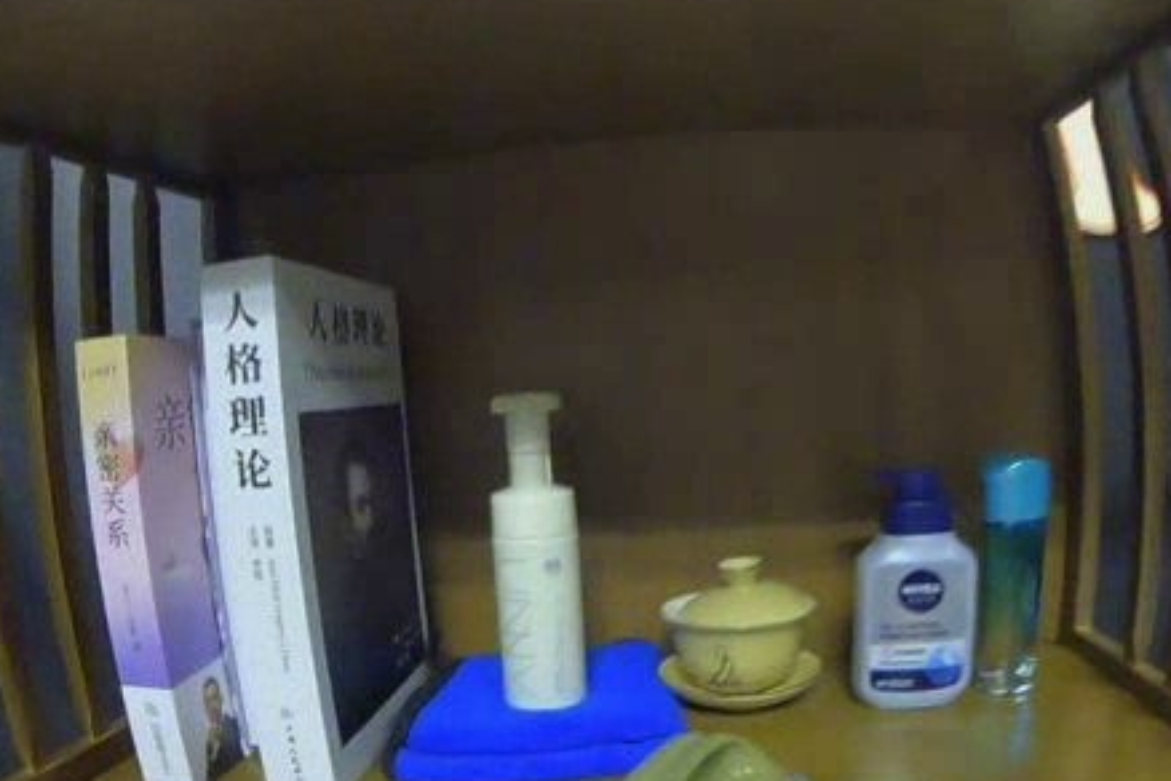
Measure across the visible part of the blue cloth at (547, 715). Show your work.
True span ~ 12.5 cm
Opposite edges: (410, 730), (676, 702)
Span in pixels = sqrt((676 - 410)**2 + (730 - 702)**2) = 267 px
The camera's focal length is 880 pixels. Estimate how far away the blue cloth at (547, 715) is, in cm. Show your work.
Depth = focal length * true span / span in pixels = 880 * 12.5 / 267 = 41.2 cm
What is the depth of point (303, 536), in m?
0.355
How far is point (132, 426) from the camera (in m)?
0.349
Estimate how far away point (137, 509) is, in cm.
35.2
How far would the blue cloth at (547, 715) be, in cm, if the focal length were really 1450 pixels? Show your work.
Depth = focal length * true span / span in pixels = 1450 * 12.5 / 267 = 67.9 cm
